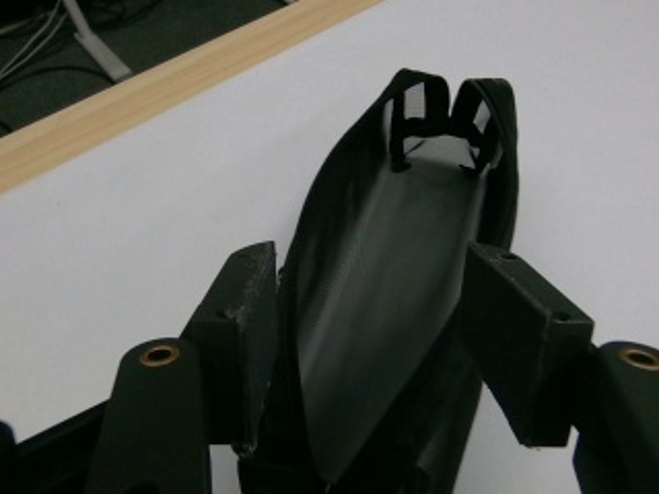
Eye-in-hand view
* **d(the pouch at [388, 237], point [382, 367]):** 0.07 m
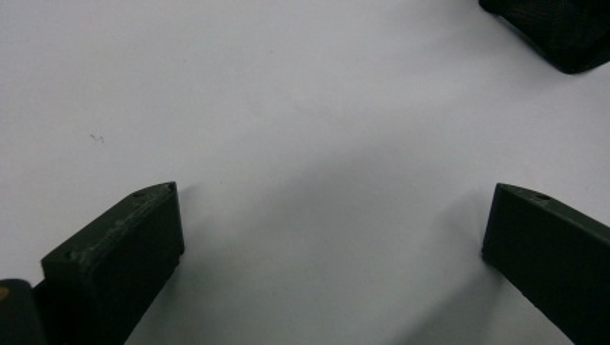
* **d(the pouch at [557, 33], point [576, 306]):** 0.12 m
